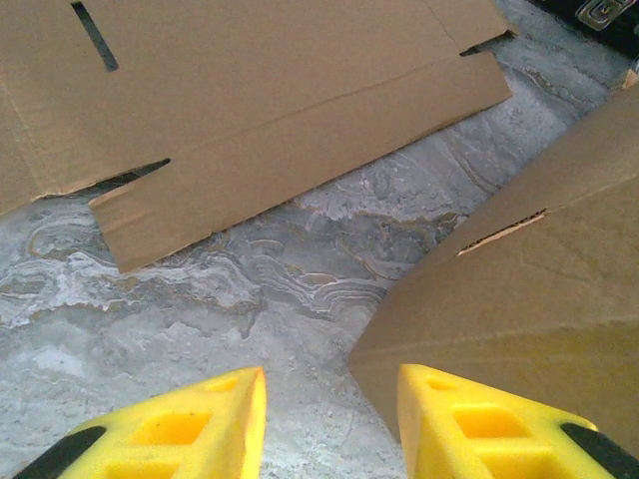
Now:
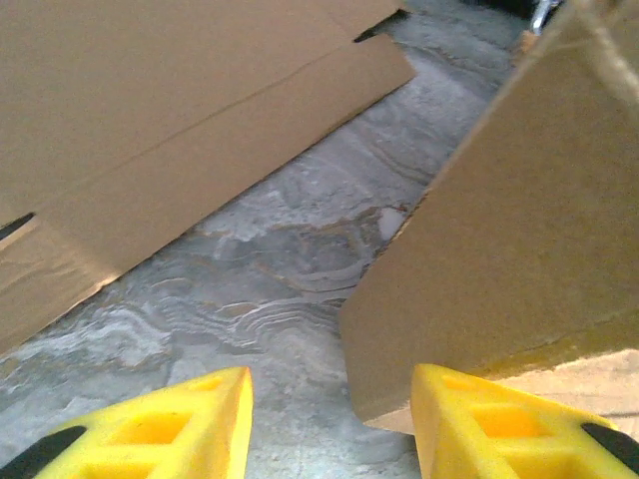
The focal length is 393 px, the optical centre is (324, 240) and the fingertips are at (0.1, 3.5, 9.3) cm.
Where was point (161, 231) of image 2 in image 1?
[266, 196]
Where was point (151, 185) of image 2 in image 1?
[265, 154]
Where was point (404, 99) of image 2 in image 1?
[497, 117]
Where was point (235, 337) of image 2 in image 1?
[312, 303]
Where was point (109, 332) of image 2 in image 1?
[210, 274]
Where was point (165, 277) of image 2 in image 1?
[262, 237]
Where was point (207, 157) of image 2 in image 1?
[315, 138]
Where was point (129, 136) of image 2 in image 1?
[255, 106]
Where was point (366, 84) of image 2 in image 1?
[464, 97]
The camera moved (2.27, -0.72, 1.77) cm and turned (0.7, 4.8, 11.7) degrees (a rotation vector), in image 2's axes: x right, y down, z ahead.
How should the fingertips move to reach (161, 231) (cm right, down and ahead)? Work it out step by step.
Same point in image 1: (266, 196)
Lens distortion: small
Corrected for the turn = (266, 196) rotated by (-0.7, -4.8, -11.7) degrees = (225, 216)
Disparity in x = 225 - 161 = 64 px
Pixels from centre = 225 - 324 = -99 px
Depth = (focal length * move right - pixels from centre * move ahead) / disparity = (393 * 2.27 - (-99) * 1.77) / 64 = (892.11 - (-175.23)) / 64 = 1067.34 / 64 = 16.7 cm
Right of the camera = (x - centre x) * depth / focal length = (161 - 324) * 16.7 / 393 = -6.9 cm
Down from the camera = (y - centre y) * depth / focal length = (231 - 240) * 16.7 / 393 = -0.4 cm
From the fingertips = (right, down, depth) - fingertips = (-6.9, -0.4, 16.7) - (0.1, 3.5, 9.3) = (-7.0, -3.9, 7.4) cm
Between the fingers? no
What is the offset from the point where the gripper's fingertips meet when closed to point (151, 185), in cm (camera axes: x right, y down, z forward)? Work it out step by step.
Same point in image 1: (265, 154)
Lens distortion: small
Corrected for the turn = (265, 154) rotated by (-0.7, -4.8, -11.7) degrees = (215, 175)
Disparity in x = 215 - 151 = 64 px
Pixels from centre = 215 - 324 = -109 px
Depth = (focal length * move right - pixels from centre * move ahead) / disparity = (393 * 2.27 - (-109) * 1.77) / 64 = (892.11 - (-192.93)) / 64 = 1085.04 / 64 = 17.0 cm
Right of the camera = (x - centre x) * depth / focal length = (151 - 324) * 17.0 / 393 = -7.5 cm
Down from the camera = (y - centre y) * depth / focal length = (185 - 240) * 17.0 / 393 = -2.4 cm
From the fingertips = (right, down, depth) - fingertips = (-7.5, -2.4, 17.0) - (0.1, 3.5, 9.3) = (-7.6, -5.9, 7.7) cm
Between the fingers? no
